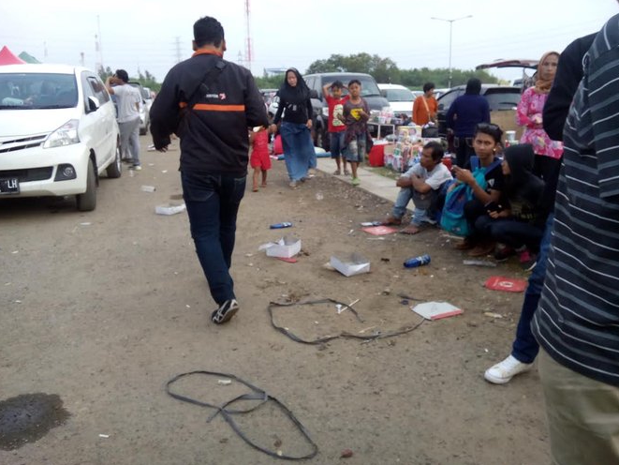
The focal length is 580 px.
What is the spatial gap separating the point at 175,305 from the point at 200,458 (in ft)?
6.35

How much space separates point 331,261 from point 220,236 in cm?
124

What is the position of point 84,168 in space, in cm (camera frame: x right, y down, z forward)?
(-280, -80, 726)

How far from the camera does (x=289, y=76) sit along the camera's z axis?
8938 millimetres

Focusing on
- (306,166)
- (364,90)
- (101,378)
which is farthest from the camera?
(364,90)

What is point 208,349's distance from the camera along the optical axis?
375 centimetres

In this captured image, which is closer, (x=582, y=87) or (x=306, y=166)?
(x=582, y=87)

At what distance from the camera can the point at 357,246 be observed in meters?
6.02

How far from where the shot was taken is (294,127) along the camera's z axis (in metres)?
9.27

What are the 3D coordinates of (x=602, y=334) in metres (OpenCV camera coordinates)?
(0.67, 0.23, 1.33)

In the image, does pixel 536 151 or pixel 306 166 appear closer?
pixel 536 151

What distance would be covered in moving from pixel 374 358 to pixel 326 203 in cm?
471

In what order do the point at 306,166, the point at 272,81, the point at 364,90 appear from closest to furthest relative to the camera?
the point at 306,166, the point at 364,90, the point at 272,81

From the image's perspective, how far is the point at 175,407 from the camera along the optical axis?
3104 mm

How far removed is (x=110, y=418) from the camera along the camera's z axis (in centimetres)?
301

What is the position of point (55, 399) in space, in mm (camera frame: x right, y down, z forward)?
(-1394, 918, 3197)

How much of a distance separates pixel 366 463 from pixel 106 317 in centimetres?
244

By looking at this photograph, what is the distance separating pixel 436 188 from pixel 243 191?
2.68 m

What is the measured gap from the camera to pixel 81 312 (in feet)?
14.3

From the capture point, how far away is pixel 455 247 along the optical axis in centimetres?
583

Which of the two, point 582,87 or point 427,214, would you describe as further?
point 427,214

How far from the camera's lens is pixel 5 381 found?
11.1 ft

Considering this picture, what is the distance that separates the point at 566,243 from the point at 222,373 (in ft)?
8.03
